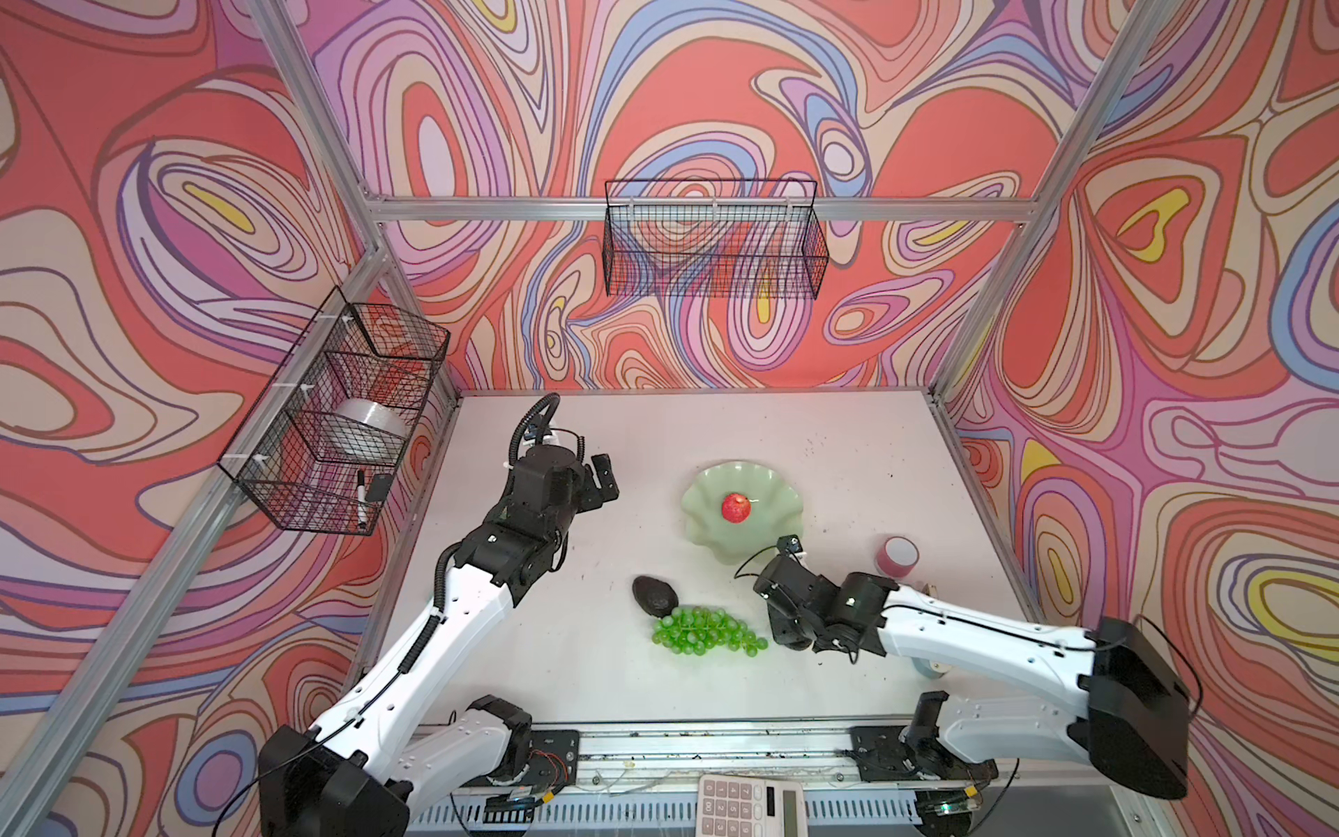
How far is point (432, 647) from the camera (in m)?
0.453
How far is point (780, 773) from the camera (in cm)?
73.9
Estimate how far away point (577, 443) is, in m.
0.660
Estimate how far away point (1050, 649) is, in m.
0.458
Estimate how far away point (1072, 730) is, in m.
0.483
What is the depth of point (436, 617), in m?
0.465
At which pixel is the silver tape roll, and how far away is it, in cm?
(386, 423), 74.8 cm
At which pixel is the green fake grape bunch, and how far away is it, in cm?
(690, 630), 83.7 cm
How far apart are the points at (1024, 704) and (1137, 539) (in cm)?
37.6
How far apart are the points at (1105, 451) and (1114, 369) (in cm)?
12.7
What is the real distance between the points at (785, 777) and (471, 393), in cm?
103.7
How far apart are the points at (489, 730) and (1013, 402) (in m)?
1.070
